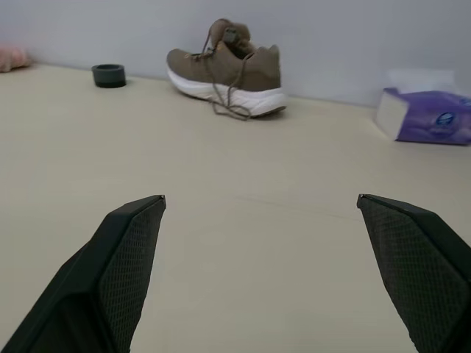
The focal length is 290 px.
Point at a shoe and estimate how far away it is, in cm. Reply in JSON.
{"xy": [234, 75], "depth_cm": 48.1}
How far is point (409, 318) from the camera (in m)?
0.074
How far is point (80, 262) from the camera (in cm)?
6.2
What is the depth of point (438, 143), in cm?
45.5
